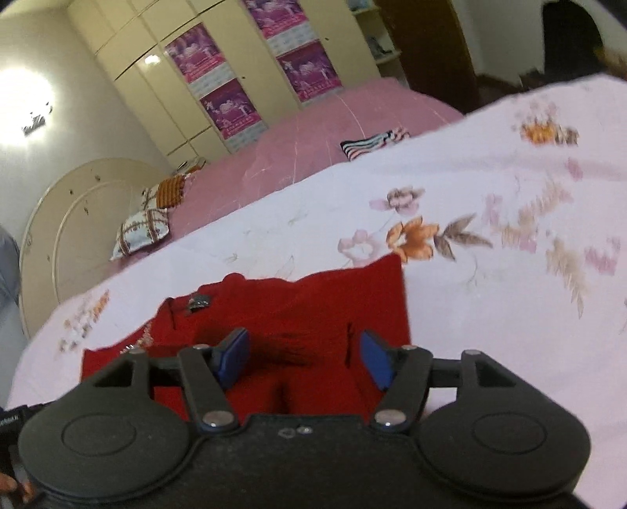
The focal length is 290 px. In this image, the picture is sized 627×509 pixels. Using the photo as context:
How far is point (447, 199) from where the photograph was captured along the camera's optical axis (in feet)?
0.875

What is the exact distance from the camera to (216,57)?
183.1 centimetres

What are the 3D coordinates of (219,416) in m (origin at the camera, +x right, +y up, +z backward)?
(-0.020, -0.033, -0.057)

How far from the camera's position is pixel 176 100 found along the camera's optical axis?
2037 millimetres

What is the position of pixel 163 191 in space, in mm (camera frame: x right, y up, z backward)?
(-987, 522, -1790)

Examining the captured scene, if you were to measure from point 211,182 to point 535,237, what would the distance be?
1793 millimetres

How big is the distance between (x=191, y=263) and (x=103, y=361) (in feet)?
0.681

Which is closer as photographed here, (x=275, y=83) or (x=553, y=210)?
(x=553, y=210)

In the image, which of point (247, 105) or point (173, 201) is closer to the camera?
point (173, 201)

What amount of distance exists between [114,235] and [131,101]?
1.398 metres

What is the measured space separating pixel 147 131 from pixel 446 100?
2.814 m

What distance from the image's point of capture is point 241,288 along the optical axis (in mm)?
297

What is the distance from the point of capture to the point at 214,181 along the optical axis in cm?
169.4

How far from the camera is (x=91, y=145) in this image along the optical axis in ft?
5.108

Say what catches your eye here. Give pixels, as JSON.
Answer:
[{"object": "striped folded cloth", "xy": [372, 143]}]

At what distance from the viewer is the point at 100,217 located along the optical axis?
1.490 meters

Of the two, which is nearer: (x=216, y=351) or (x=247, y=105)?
(x=216, y=351)

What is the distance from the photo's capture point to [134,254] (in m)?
1.354
